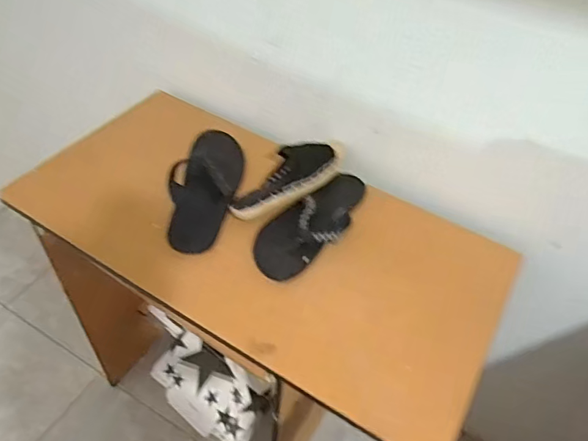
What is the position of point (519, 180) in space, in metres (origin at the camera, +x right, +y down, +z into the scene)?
(0.374, -0.066, 0.811)

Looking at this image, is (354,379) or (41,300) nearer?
(354,379)

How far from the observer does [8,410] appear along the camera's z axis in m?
1.353

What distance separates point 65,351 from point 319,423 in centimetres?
76.7

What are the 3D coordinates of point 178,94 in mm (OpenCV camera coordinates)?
(-306, -333, 1293)

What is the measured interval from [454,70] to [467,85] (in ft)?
0.106

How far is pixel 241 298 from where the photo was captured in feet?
2.469

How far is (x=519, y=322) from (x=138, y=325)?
94.6cm

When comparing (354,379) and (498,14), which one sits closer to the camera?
(354,379)

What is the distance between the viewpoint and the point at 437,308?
68.5cm

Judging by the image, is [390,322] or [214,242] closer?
[390,322]

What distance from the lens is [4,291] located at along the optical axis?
153.1 cm

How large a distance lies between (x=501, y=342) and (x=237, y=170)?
0.592m

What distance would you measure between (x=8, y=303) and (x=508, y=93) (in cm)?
150.4

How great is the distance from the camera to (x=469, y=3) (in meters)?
0.761

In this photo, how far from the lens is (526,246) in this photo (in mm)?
848

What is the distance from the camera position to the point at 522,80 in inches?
30.10

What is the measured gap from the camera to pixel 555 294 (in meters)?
0.848

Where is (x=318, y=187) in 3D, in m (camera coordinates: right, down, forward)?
(0.043, -0.058, 0.847)

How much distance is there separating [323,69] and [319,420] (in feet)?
2.957

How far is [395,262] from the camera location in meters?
0.734

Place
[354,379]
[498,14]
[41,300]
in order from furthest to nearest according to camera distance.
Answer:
[41,300] → [498,14] → [354,379]

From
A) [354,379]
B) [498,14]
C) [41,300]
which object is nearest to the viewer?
[354,379]
